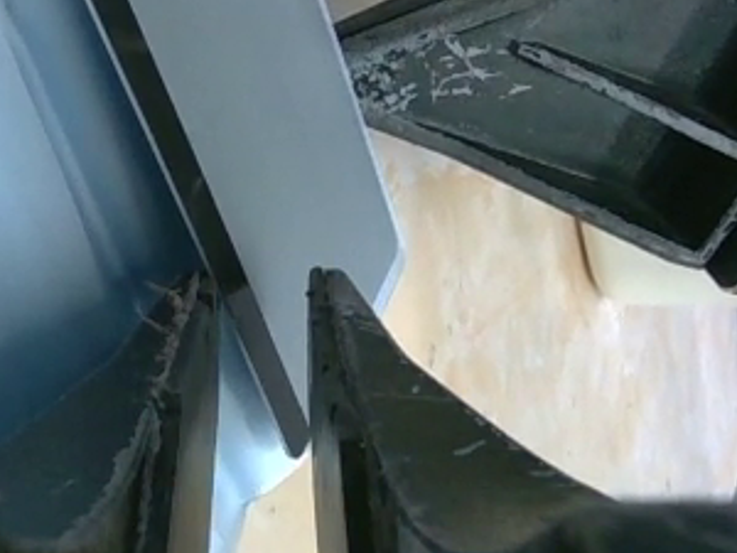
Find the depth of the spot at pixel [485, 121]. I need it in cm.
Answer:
19.6
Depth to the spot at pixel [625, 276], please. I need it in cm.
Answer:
38.1
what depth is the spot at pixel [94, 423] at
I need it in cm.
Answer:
8.9
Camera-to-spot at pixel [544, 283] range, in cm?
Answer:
33.7
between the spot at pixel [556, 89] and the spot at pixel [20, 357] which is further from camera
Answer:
spot at pixel [556, 89]
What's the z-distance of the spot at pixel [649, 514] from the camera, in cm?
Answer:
3.5
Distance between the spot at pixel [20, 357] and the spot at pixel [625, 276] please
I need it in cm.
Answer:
29.3
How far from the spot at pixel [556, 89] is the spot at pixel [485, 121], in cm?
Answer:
1.4
